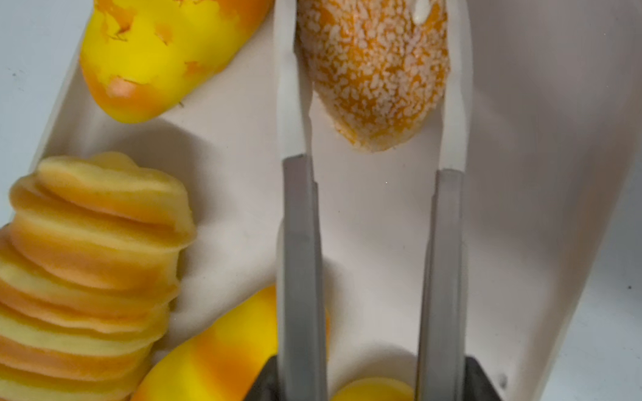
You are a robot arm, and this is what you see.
How far from the camera would you say the surface at 355,262 is? A rough figure will do.
Answer: Around 18 cm.
Depth reading at the surface at 128,368? A rough figure will do.
Answer: Around 17 cm.
Camera-to-surface at 350,399 range? A rough figure will do.
Answer: Around 17 cm.
Which one is less deep in the scene, the surface at 290,389 or the surface at 123,217?
Answer: The surface at 290,389.
Is the distance from the camera to the surface at 45,274 greater than the distance to the surface at 403,323? Return a boolean.
Answer: False
How much is the distance from the surface at 403,323 to the surface at 355,262? A rough figure will do.
Answer: Around 3 cm.
How distant is the surface at 45,274 from the surface at 128,368? A rough figure will do.
Answer: Around 5 cm.
